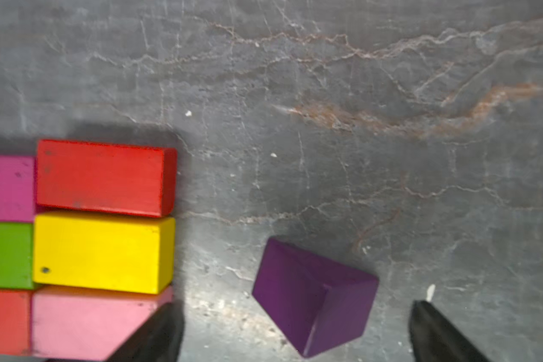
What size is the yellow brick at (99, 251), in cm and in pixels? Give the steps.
Physical size ≈ 6.3 cm
Opposite edges: (33, 247), (173, 256)
Size in the image = √((173 − 33)² + (256 − 247)²) = 140 px
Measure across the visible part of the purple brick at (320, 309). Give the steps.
Physical size ≈ 5.5 cm
Opposite edges: (254, 284), (365, 326)
Size in the image = √((365 − 254)² + (326 − 284)²) = 119 px
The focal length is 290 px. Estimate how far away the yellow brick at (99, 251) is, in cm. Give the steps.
Distance from the camera = focal length × physical size ÷ size in the image = 290 × 6.3 ÷ 140 = 13.1 cm
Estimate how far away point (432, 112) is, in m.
0.137
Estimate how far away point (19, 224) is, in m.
0.134
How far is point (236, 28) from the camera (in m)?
0.140
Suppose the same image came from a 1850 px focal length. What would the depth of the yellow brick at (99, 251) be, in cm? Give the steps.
Distance from the camera = focal length × physical size ÷ size in the image = 1850 × 6.3 ÷ 140 = 83.2 cm
